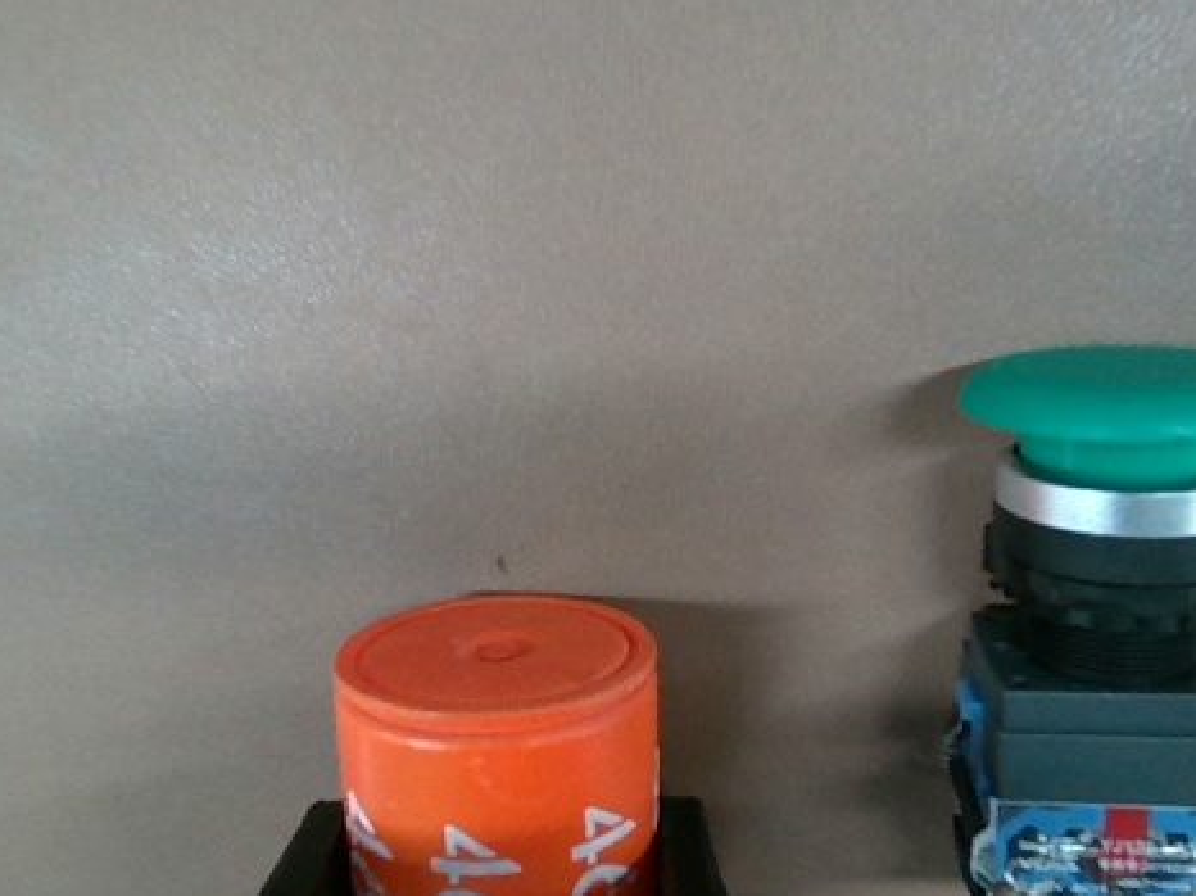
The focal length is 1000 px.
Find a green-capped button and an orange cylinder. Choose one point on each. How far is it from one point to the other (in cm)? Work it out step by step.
Green-capped button: at (1140, 417), depth ≈ 11.2 cm
Orange cylinder: at (496, 717), depth ≈ 12.4 cm
Gap across the image ≈ 8.3 cm
Depth gap = 12.4 - 11.2 = 1.2 cm
Total distance = sqrt(gap across the image^2 + depth gap^2) = sqrt(8.3^2 + 1.2^2) = 8.4 cm
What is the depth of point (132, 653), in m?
0.181
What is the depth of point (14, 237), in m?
0.169
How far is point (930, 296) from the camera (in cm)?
14.0
